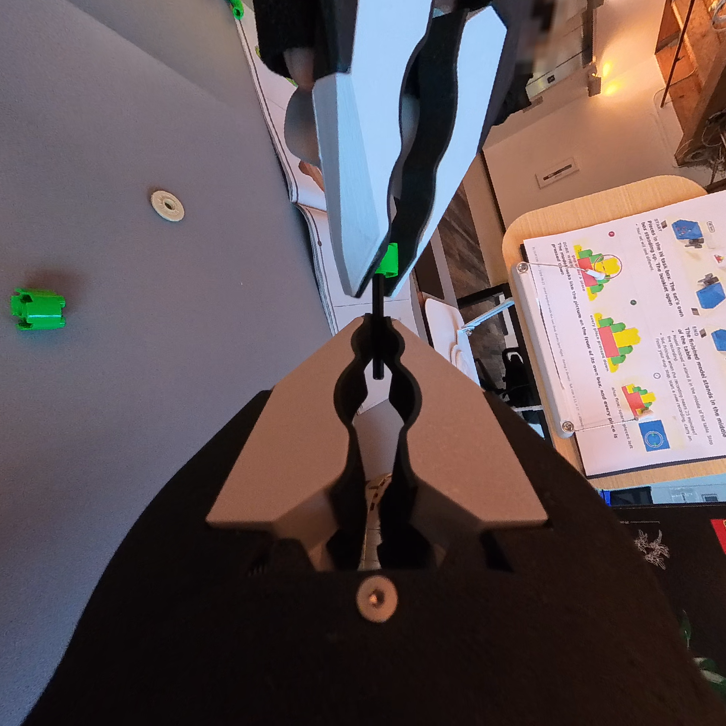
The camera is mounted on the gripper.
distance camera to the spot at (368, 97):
95 millimeters
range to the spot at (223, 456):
80 millimeters
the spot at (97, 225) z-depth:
175 millimeters
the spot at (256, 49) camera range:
315 millimeters
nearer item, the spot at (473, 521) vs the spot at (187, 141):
The spot at (473, 521)
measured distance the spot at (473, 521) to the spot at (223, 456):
54 millimeters
